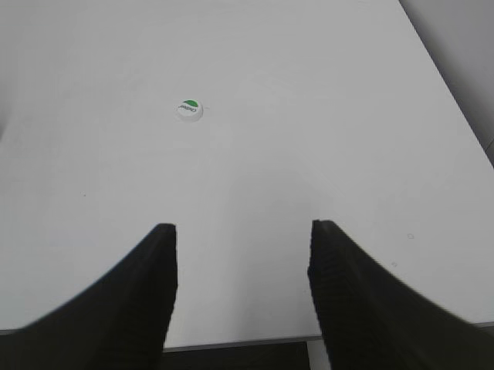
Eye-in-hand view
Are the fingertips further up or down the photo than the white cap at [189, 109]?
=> down
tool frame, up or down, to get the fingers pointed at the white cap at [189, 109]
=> down
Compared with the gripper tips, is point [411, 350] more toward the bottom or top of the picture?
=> bottom
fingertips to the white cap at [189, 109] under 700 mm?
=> yes
